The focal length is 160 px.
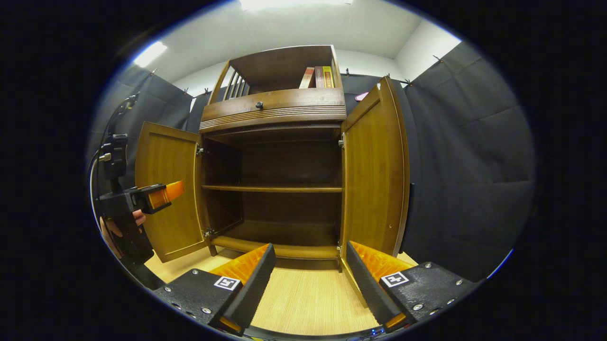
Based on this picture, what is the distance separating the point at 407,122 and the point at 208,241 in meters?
1.533

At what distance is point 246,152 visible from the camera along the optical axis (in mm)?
916

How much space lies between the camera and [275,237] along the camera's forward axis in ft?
2.251

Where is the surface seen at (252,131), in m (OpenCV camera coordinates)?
(-0.190, -0.177, 0.508)

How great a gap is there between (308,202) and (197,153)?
666 mm

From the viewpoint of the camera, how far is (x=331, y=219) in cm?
86.5

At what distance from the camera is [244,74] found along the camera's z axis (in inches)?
29.38

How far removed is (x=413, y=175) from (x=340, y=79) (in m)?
0.894

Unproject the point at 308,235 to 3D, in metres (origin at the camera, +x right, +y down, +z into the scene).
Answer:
(0.017, 0.354, 0.717)

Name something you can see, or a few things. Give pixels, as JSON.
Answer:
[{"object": "double-door shoe cabinet", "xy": [273, 184]}, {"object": "pale wood floor", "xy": [308, 298]}]

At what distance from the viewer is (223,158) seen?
709mm

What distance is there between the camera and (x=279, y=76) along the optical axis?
81.8cm

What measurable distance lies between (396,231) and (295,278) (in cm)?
48.2

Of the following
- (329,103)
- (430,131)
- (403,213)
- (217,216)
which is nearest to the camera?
(403,213)

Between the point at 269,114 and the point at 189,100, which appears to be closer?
the point at 269,114

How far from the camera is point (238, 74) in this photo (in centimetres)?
70.8

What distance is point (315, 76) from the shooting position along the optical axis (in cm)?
63.3

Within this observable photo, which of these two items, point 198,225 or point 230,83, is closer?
point 198,225
